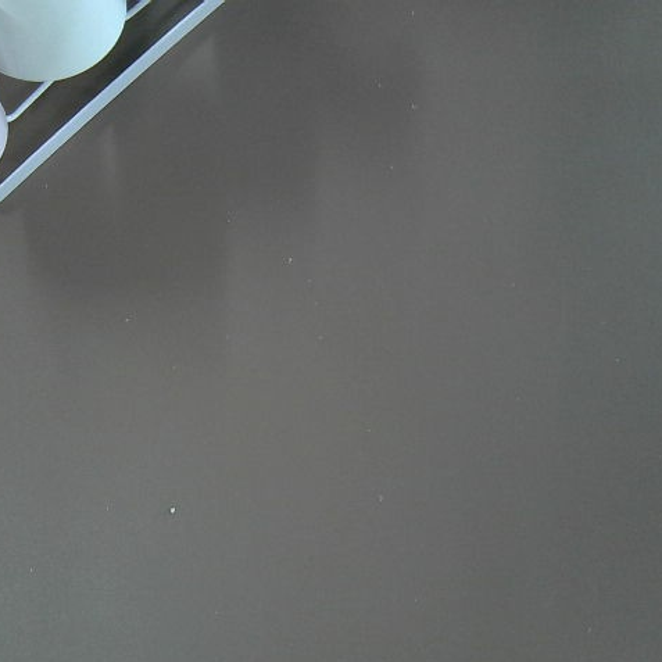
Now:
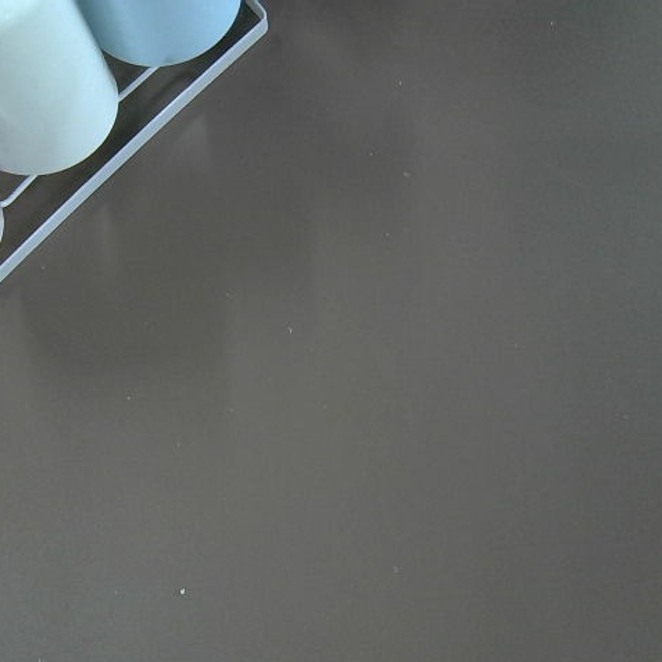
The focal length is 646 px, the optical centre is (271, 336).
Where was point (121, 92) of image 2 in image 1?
[129, 9]
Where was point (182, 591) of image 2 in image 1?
[172, 510]
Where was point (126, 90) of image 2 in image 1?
[135, 8]
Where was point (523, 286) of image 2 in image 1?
[523, 225]
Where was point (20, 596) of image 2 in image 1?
[14, 508]
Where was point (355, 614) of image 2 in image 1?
[339, 539]
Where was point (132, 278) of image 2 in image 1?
[134, 201]
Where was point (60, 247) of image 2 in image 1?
[63, 167]
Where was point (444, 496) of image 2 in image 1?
[432, 429]
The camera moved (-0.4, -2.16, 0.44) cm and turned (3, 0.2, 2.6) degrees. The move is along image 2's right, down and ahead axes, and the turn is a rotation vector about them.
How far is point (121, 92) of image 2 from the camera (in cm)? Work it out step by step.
Match in image 1: (129, 9)
Lens distortion: small
With the camera's turn undone = (129, 9) rotated by (-3, -0.2, -2.6) degrees = (117, 57)
Shift in y = 57 - 92 = -35 px
Pixels from centre = 57 - 336 = -279 px
Depth = (focal length * move down - pixels from centre * move ahead) / shift = (646 * (-2.16) - (-279) * 0.44) / (-35) = (-1395.36 - (-122.76)) / (-35) = -1272.6 / (-35) = 36.4 cm
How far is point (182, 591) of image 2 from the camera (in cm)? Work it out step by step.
Match in image 1: (172, 510)
Lens distortion: small
With the camera's turn undone = (172, 510) rotated by (-3, -0.2, -2.6) degrees = (177, 551)
Shift in y = 551 - 591 = -40 px
Pixels from centre = 551 - 336 = 215 px
Depth = (focal length * move down - pixels from centre * move ahead) / shift = (646 * (-2.16) - 215 * 0.44) / (-40) = (-1395.36 - 94.6) / (-40) = -1489.96 / (-40) = 37.2 cm
